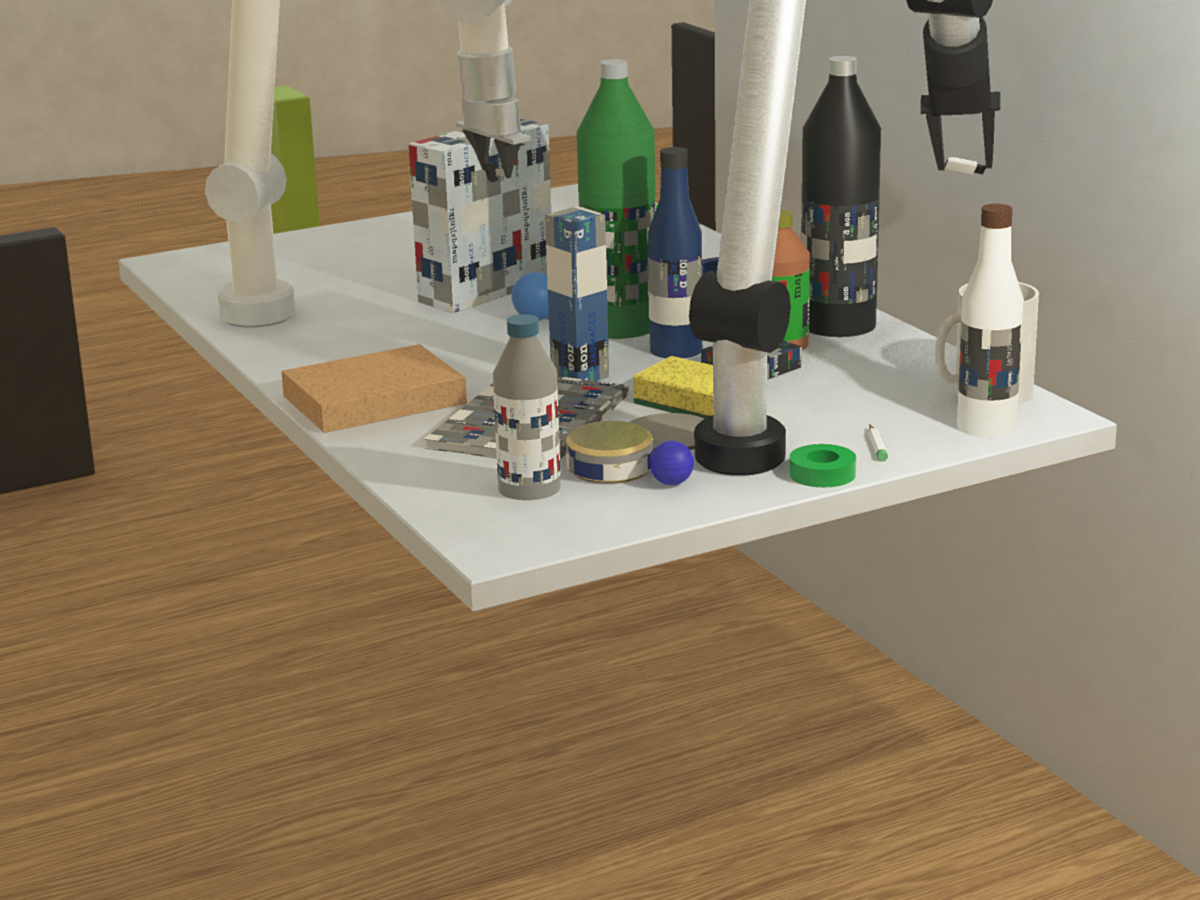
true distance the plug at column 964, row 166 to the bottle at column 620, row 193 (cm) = 41
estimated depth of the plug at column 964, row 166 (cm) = 246
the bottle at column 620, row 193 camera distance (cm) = 238
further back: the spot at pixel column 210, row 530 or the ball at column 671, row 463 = spot at pixel column 210, row 530
